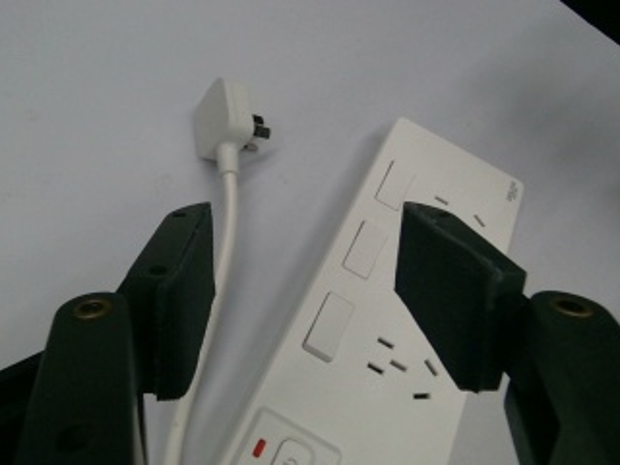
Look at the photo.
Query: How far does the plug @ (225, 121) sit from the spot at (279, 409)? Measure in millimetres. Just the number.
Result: 139
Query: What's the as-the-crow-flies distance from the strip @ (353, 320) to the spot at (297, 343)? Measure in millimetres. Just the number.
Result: 29
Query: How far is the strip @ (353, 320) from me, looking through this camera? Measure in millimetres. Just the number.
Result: 195
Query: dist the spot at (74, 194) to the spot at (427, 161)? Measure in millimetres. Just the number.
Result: 193
